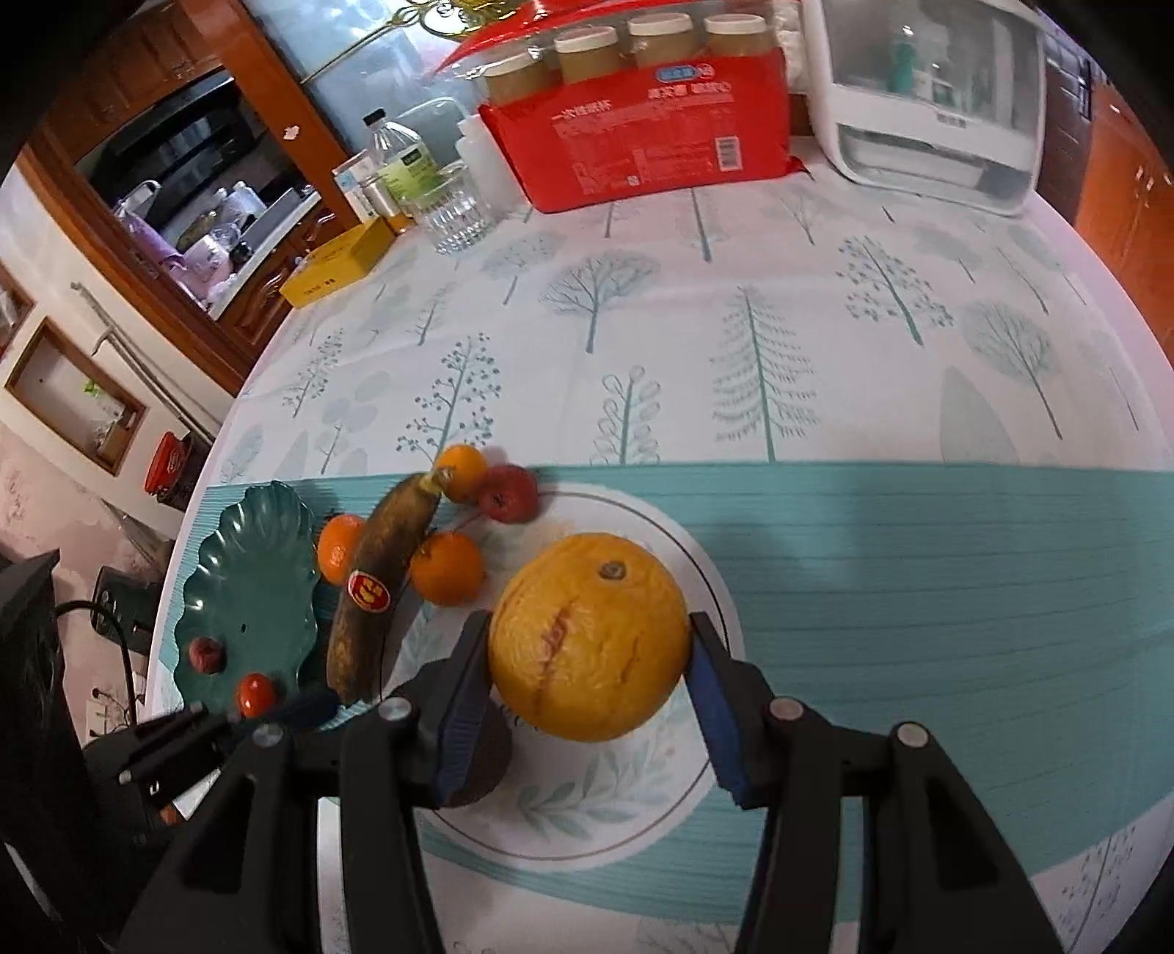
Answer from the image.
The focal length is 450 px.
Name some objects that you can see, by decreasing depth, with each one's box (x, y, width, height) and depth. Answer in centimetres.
yellow box: [280, 218, 115, 89], 46.8 cm
green labeled plastic bottle: [364, 109, 78, 93], 42.4 cm
clear glass cup: [401, 163, 94, 91], 40.5 cm
green scalloped plate: [174, 481, 145, 231], 29.2 cm
red apple: [478, 464, 61, 60], 22.8 cm
brown banana: [327, 469, 123, 236], 21.6 cm

